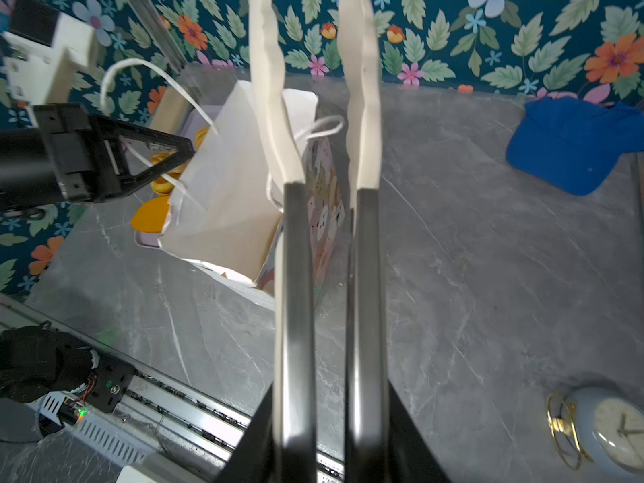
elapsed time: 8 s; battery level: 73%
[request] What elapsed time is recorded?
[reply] The recorded elapsed time is 8 s.
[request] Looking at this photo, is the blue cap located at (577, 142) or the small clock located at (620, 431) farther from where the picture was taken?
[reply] the blue cap
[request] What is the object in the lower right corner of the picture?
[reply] It is an analog clock.
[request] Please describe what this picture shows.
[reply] The picture shows a robot gripper above a grey marbled surface holding a paper bag, a blue cap and a clock, with a floral-patterned backdrop behind them and another robotic arm at the left.
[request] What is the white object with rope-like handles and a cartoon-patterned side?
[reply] A paper gift bag
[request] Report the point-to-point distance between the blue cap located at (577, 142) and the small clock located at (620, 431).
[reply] 41.6 centimeters
